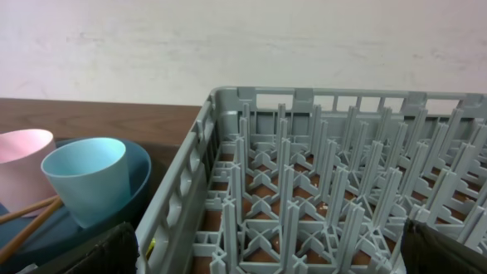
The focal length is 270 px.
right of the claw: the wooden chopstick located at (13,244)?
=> no
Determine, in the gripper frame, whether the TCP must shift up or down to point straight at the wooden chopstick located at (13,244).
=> down
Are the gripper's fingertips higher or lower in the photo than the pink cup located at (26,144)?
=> lower
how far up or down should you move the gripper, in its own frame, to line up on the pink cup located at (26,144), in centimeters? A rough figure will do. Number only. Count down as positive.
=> 6
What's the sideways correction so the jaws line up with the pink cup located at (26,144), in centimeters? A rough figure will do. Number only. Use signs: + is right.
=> -28
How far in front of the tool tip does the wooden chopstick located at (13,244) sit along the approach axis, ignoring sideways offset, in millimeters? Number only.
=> 103
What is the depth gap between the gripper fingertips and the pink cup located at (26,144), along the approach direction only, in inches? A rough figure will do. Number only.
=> 8
